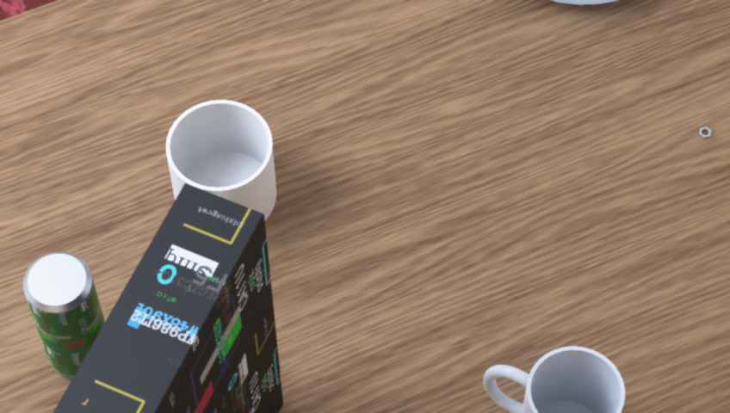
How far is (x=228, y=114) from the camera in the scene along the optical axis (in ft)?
5.153

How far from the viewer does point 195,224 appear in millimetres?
1228

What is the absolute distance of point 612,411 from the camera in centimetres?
145.0

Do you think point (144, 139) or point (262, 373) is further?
point (144, 139)

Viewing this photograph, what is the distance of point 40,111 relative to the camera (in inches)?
64.96

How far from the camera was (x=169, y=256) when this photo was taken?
1.216m

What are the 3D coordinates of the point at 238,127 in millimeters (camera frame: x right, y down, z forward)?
(-109, -68, 1587)

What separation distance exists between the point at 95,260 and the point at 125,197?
0.065 m

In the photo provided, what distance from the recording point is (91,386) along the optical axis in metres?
1.170

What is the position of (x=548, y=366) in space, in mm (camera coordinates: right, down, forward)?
(143, 124, 1435)

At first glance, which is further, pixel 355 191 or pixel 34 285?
pixel 355 191

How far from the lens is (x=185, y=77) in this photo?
1.668 metres

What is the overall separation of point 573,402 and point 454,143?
267 mm

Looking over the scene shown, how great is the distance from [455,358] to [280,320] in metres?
0.151

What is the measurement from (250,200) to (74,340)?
0.196m

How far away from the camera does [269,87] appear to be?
1.662 metres

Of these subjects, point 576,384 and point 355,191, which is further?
point 355,191
